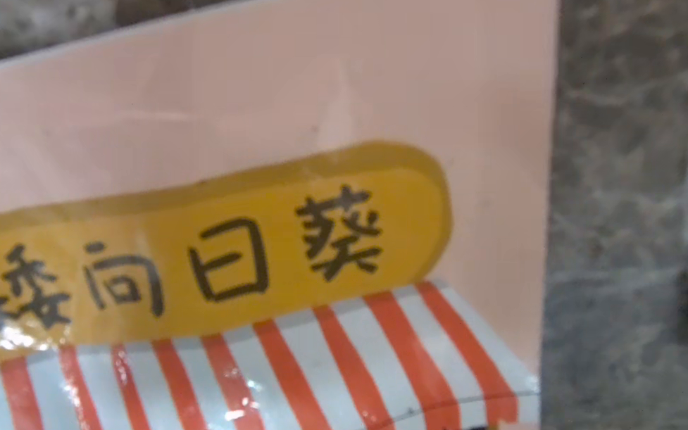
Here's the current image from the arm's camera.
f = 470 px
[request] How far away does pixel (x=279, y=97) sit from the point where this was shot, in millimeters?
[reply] I'd say 65 mm.
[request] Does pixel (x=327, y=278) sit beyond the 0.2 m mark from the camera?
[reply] No.
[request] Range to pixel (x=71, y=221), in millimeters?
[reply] It's 69 mm away.
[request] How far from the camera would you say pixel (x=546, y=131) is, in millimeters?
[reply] It's about 70 mm away.
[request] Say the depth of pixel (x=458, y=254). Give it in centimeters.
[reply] I'd say 7.5 cm.
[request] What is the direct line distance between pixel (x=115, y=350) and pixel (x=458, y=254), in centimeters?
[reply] Just about 5.8 cm.
